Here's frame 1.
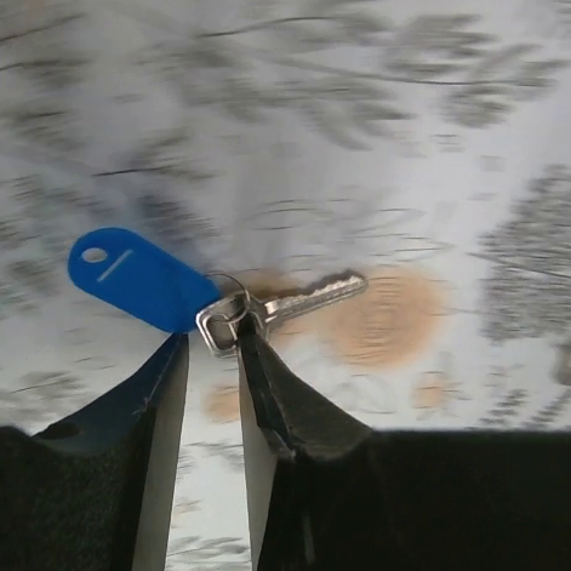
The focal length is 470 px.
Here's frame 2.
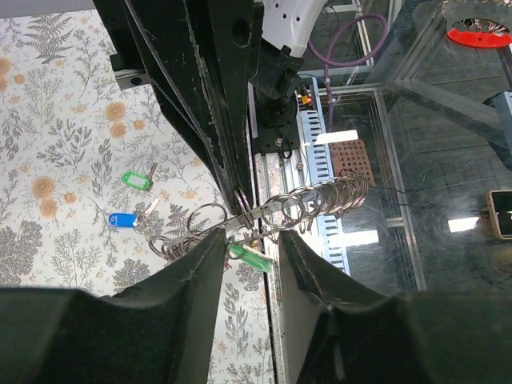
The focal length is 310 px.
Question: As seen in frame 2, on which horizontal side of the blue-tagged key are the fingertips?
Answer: right

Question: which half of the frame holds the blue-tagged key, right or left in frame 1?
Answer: left

